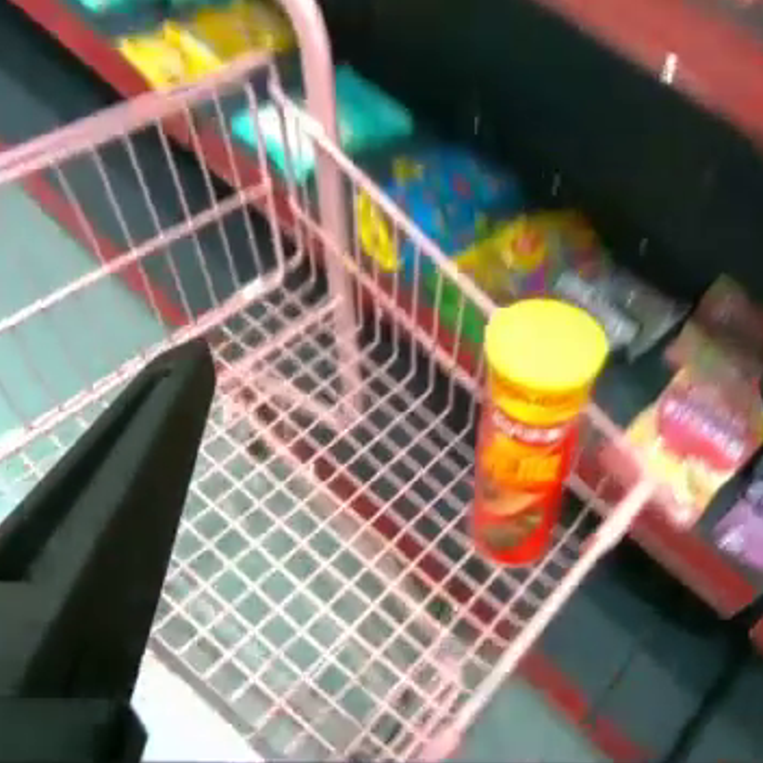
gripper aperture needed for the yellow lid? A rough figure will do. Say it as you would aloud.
seven centimetres
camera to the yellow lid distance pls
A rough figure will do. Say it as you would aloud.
forty-one centimetres
